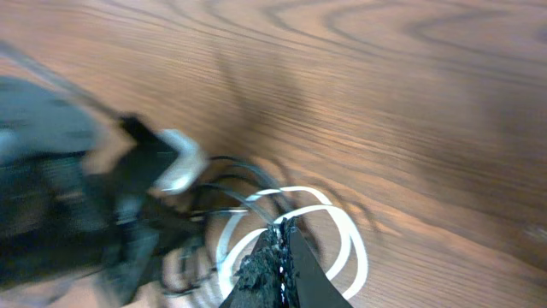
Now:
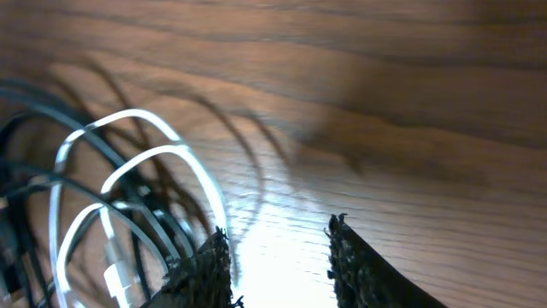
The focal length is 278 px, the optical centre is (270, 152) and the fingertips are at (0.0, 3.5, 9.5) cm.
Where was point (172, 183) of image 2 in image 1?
[308, 229]
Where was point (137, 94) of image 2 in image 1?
[298, 181]
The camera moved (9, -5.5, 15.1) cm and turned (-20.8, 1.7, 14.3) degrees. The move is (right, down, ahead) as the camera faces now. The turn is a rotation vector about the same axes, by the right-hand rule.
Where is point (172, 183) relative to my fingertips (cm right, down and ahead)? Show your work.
In image 1: (308, 229)
Lens distortion: small
Without the rotation = (308, 229) rotated by (20.8, -1.7, -14.3) degrees = (304, 117)
Disparity in x = 304 − 172 = 132 px
Pixels from centre = 304 − 270 = 34 px
Depth = (focal length × move right − pixels from centre × move ahead) / disparity = (278 × 9 − 34 × 15.1) / 132 = (2502 − 513.4) / 132 = 1988.6 / 132 = 15.1 cm
Right of the camera = (x − centre x) × depth / focal length = (172 − 270) × 15.1 / 278 = -5.3 cm
Down from the camera = (y − centre y) × depth / focal length = (183 − 152) × 15.1 / 278 = 1.7 cm
From the fingertips = (right, down, depth) − fingertips = (-5.3, 1.7, 15.1) − (0.0, 3.5, 9.5) = (-5.3, -1.8, 5.6) cm
Is that point where the fingertips would close? no
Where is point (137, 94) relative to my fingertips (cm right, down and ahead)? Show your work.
In image 1: (298, 181)
Lens distortion: small
Without the rotation = (298, 181) rotated by (20.8, -1.7, -14.3) degrees = (284, 72)
Disparity in x = 284 − 137 = 147 px
Pixels from centre = 284 − 270 = 14 px
Depth = (focal length × move right − pixels from centre × move ahead) / disparity = (278 × 9 − 14 × 15.1) / 147 = (2502 − 211.4) / 147 = 2290.6 / 147 = 15.6 cm
Right of the camera = (x − centre x) × depth / focal length = (137 − 270) × 15.6 / 278 = -7.5 cm
Down from the camera = (y − centre y) × depth / focal length = (94 − 152) × 15.6 / 278 = -3.3 cm
From the fingertips = (right, down, depth) − fingertips = (-7.5, -3.3, 15.6) − (0.0, 3.5, 9.5) = (-7.5, -6.8, 6.1) cm
Is that point where the fingertips would close? no
